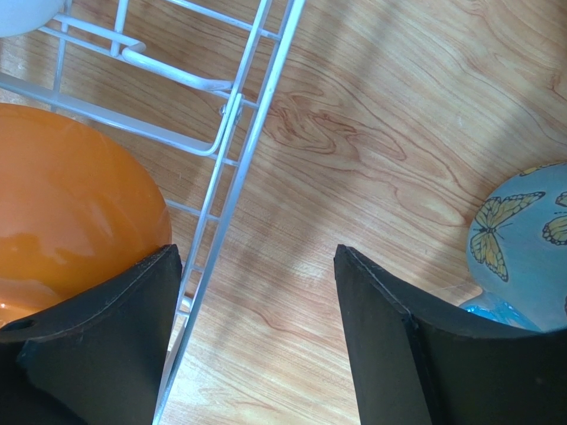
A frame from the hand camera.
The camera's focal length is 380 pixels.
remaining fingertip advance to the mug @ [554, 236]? I'd say 0.5 centimeters.
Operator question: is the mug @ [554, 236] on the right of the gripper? yes
